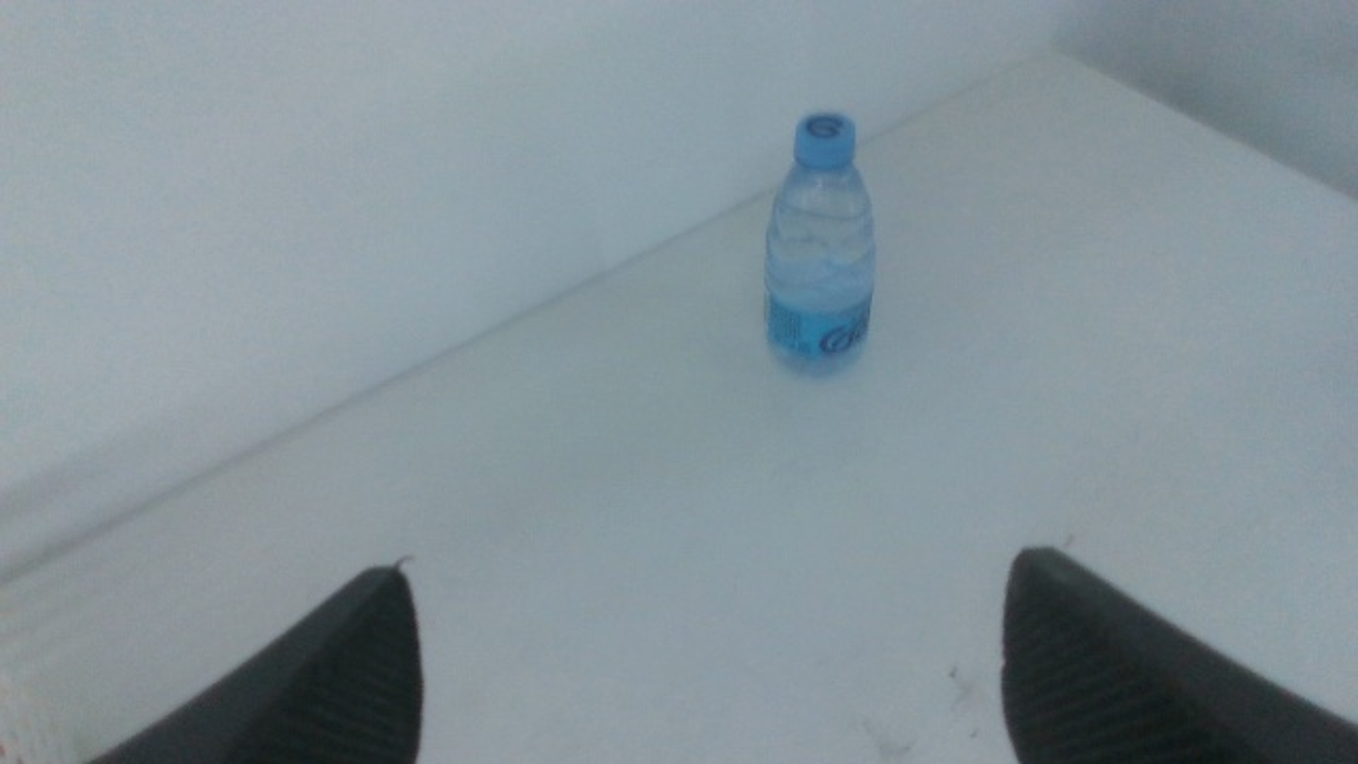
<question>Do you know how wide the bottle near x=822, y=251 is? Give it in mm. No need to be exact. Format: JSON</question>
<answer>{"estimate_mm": 60}</answer>
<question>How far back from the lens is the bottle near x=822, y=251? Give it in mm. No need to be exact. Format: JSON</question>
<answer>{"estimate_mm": 532}</answer>
